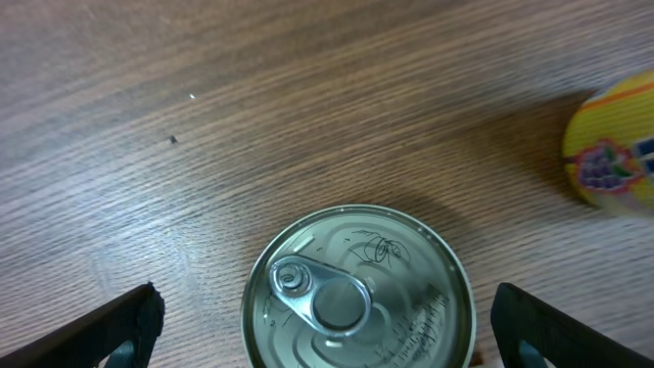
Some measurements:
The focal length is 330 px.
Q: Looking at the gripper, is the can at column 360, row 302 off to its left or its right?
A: right
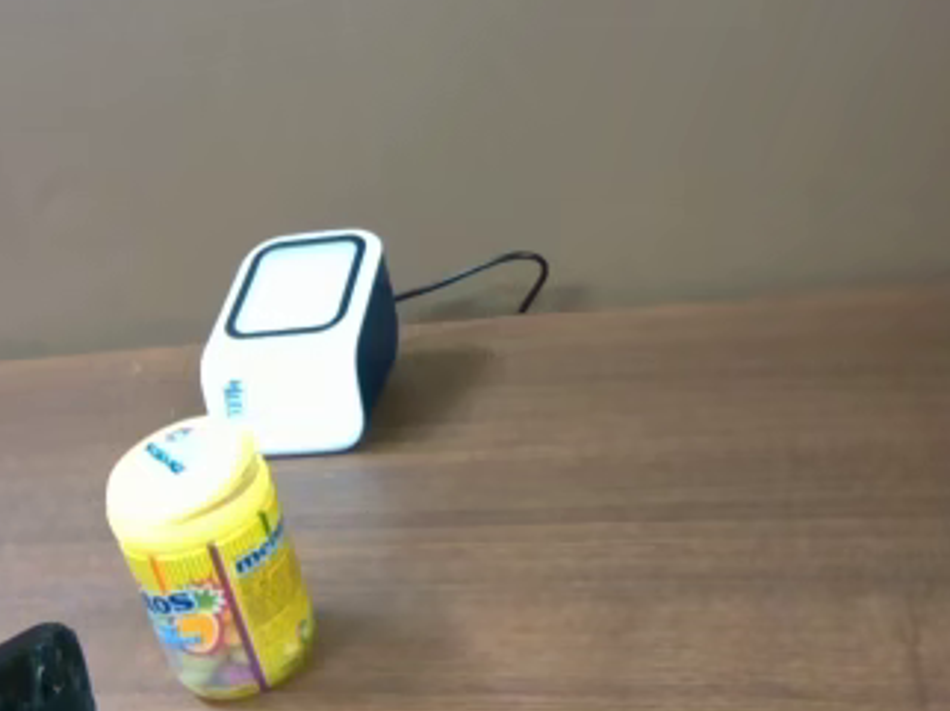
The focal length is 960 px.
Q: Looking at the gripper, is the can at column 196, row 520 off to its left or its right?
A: left
